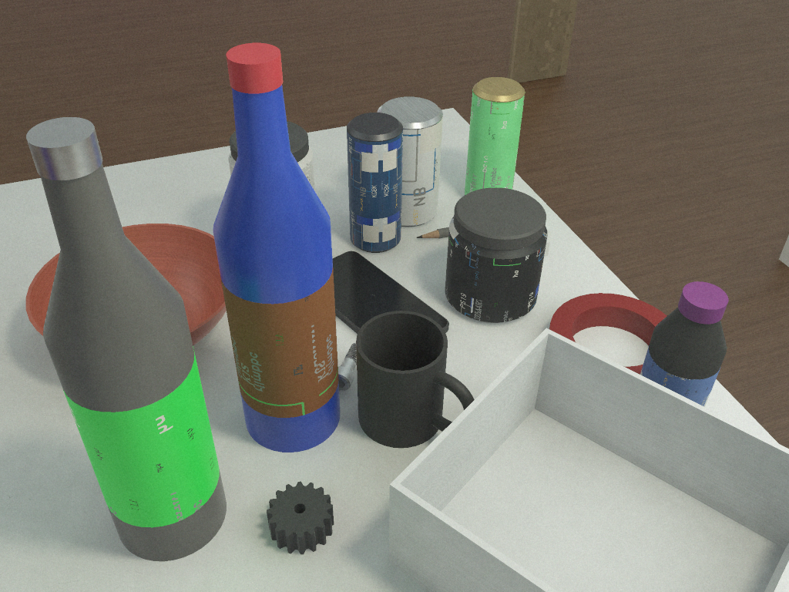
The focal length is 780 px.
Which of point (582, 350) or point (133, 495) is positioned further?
point (582, 350)

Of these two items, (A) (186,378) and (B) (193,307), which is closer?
(A) (186,378)

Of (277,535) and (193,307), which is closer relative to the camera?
(277,535)

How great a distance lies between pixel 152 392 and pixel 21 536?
200 millimetres

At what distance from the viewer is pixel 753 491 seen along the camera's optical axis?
0.525 metres

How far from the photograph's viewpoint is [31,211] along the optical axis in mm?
845

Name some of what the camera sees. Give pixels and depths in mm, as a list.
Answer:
- can [494,133]: 794 mm
- jar [495,254]: 659 mm

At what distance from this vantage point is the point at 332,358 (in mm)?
566

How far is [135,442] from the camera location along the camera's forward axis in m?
0.445

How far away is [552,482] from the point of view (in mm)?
573

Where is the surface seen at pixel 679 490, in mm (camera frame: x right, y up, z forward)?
(209, -143, 569)

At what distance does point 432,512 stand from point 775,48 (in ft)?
11.759

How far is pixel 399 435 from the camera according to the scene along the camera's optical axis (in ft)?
1.938

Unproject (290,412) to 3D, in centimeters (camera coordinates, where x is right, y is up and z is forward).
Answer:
(-7.6, -8.5, 56.7)

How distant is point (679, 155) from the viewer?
8.741 feet

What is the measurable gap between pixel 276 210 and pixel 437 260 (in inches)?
13.25

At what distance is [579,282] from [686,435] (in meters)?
0.248

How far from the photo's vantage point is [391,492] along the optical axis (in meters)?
0.474
